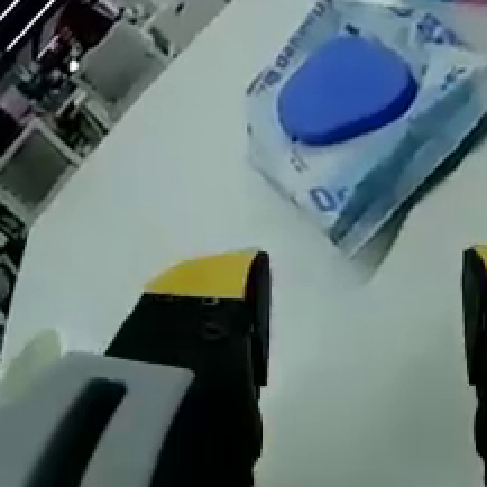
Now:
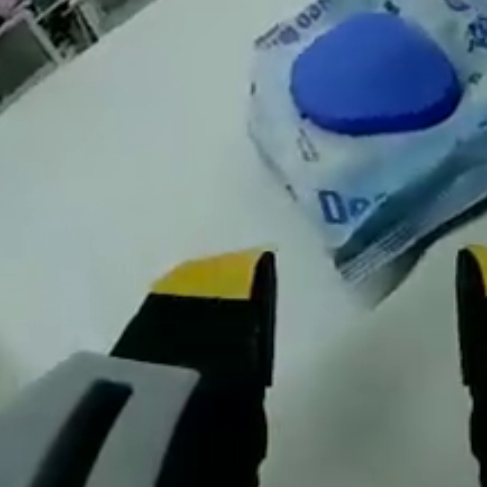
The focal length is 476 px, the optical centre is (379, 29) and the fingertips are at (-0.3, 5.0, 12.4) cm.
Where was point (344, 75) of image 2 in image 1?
[321, 95]
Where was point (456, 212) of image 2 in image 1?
[422, 179]
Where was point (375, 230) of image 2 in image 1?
[360, 207]
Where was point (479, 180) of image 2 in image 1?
[434, 150]
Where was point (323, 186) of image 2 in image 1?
[313, 186]
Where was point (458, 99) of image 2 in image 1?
[416, 91]
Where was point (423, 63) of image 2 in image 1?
[383, 69]
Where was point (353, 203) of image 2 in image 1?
[339, 192]
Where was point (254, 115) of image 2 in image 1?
[254, 150]
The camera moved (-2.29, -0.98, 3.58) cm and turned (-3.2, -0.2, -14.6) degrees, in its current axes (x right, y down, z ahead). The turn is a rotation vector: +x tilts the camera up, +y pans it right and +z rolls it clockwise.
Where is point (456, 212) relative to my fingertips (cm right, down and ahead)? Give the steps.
Same point in image 1: (422, 179)
Lens distortion: too large to triangulate
Depth: about 15.5 cm
Right of the camera: about 2.7 cm
Down from the camera: about 6.3 cm
From the fingertips = (right, down, depth) - fingertips = (2.7, 6.3, 15.5) - (-0.3, 5.0, 12.4) = (3.0, 1.3, 3.1) cm
Would the fingertips close on that exact spot? no
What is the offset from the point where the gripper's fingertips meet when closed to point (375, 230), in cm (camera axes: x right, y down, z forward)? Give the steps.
Same point in image 1: (360, 207)
Lens distortion: significant, but it mostly cancels in the depth
With the camera's turn undone = (360, 207) rotated by (3.2, 0.2, 14.6) degrees = (322, 167)
Parallax in y = 167 - 230 = -63 px
Pixels from centre = 167 - 29 = 138 px
Depth = (focal length * move down - pixels from centre * move ahead) / parallax = (476 * (-0.98) - 138 * 3.58) / (-63) = (-466.48 - 494.04) / (-63) = -960.52 / (-63) = 15.2 cm
Right of the camera: about -0.1 cm
Down from the camera: about 6.8 cm
From the fingertips = (right, down, depth) - fingertips = (-0.1, 6.8, 15.2) - (-0.3, 5.0, 12.4) = (0.2, 1.8, 2.8) cm
Would the fingertips close on that exact spot? no
